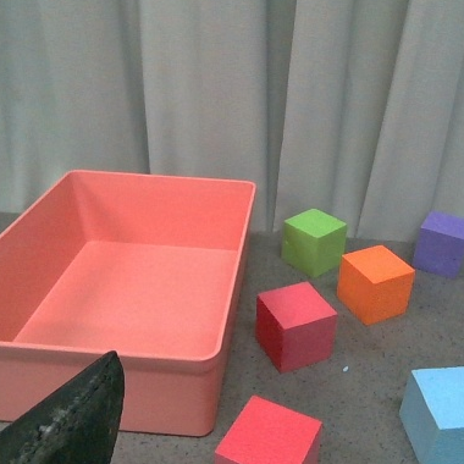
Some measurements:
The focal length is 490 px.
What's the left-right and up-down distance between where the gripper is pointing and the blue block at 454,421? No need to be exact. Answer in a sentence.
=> To point right at the blue block at 454,421, I need to shift 0.13 metres right and 0.22 metres down.
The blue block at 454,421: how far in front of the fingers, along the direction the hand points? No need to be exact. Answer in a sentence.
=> To be level with the blue block at 454,421, the gripper must still advance 0.19 metres.
